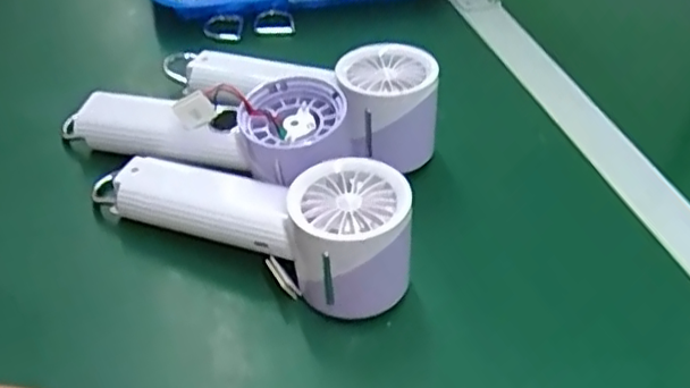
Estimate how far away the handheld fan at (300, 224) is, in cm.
38.9
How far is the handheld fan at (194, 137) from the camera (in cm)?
42.8
